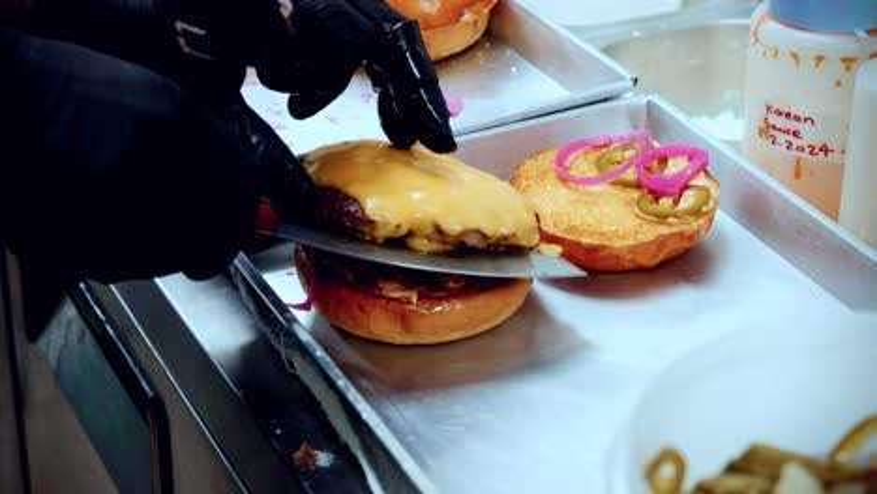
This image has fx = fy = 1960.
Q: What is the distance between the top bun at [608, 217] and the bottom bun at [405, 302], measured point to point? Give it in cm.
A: 13.6 centimeters
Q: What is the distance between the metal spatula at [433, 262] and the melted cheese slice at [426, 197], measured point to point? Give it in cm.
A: 3.5 centimeters
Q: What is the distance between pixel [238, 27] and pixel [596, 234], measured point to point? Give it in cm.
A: 21.7 centimeters
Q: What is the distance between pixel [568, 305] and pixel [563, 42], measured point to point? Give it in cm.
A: 25.4 centimeters
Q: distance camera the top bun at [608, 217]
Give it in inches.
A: 40.0 inches
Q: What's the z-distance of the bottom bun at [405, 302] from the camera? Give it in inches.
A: 37.0 inches
